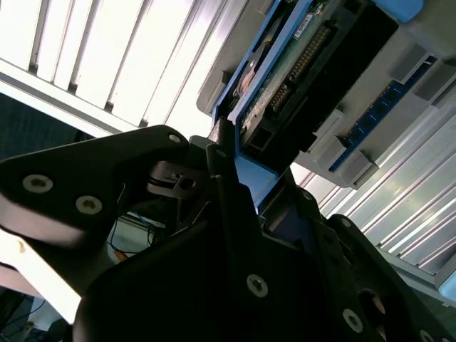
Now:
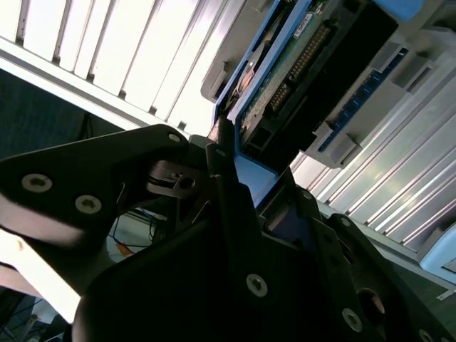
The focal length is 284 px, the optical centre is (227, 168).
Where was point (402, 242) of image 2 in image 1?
[418, 265]
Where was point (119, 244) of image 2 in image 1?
[116, 251]
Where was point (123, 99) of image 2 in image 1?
[110, 112]
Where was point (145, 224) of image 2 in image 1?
[143, 231]
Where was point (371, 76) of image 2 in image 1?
[390, 87]
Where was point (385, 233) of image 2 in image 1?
[399, 255]
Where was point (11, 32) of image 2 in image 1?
out of view
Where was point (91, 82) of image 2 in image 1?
[73, 93]
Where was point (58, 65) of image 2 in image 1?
[35, 74]
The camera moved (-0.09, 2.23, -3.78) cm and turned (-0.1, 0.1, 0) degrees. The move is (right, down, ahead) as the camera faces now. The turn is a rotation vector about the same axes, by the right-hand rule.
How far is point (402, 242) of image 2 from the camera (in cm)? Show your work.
In image 1: (418, 265)
Lens distortion: small
Corrected for the turn = (418, 265) rotated by (0.1, -0.1, 0) degrees = (417, 264)
Shift in y = 264 - 242 = 22 px
Pixels from centre = 264 - 168 = 96 px
Depth = (focal length × move down - pixels from centre × move ahead) / shift = (284 × 2.23 - 96 × (-3.78)) / 22 = (633.32 - (-362.88)) / 22 = 996.2 / 22 = 45.3 cm
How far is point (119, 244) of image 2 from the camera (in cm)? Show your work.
In image 1: (116, 251)
Lens distortion: small
Corrected for the turn = (116, 251) rotated by (0.1, -0.1, 0) degrees = (115, 251)
Shift in y = 251 - 244 = 7 px, too small to triangulate
Depth by eye ≈ 140.4 cm
